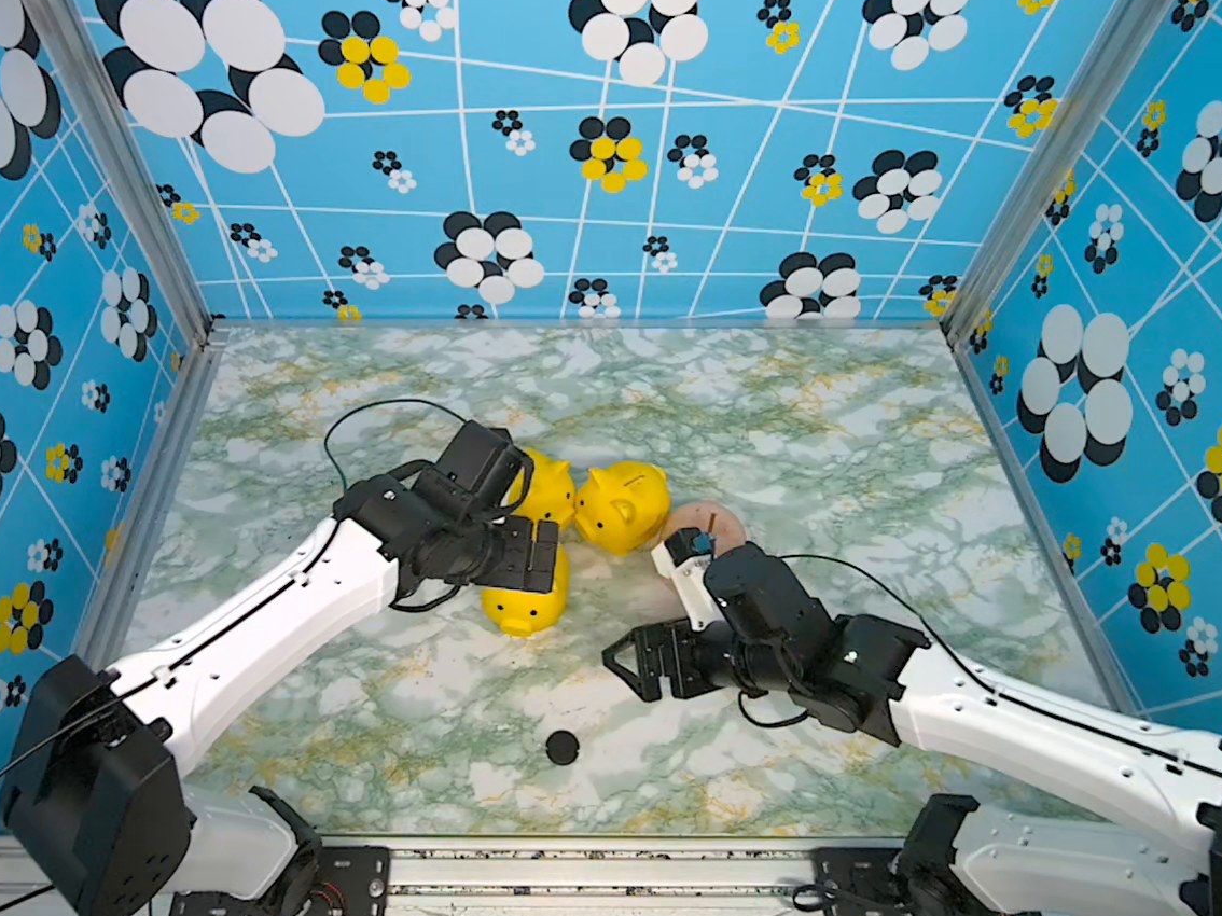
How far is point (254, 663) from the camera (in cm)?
46.3
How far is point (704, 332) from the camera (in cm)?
122.2
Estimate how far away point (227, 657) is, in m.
0.46
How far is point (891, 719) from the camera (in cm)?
56.2
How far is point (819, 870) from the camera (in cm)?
75.8
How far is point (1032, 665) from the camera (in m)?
0.89
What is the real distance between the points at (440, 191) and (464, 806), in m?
0.76
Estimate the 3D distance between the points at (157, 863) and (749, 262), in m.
1.02
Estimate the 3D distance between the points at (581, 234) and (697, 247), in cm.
17.3
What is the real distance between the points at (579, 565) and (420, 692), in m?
0.23
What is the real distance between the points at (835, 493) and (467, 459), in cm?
61.5
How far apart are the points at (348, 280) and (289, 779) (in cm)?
70.1
